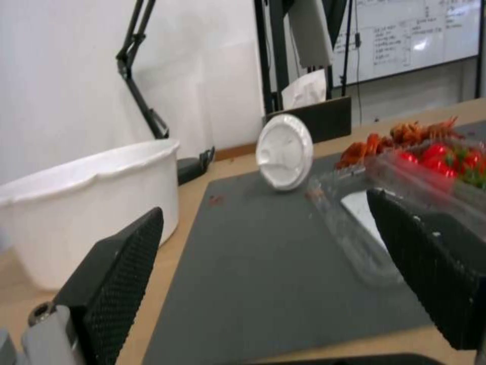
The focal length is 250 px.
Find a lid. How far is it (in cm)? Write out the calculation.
Location: (284, 147)
Opposite edges: (256, 151), (313, 151)
Size in the image = 313 - 256 = 57 px
Physical size ≈ 8.6 cm
Depth = focal length · physical size / size in the image = 250 · 8.6 / 57 = 37.7 cm
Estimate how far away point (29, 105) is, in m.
0.746
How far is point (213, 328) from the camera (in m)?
0.191
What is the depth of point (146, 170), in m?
0.284
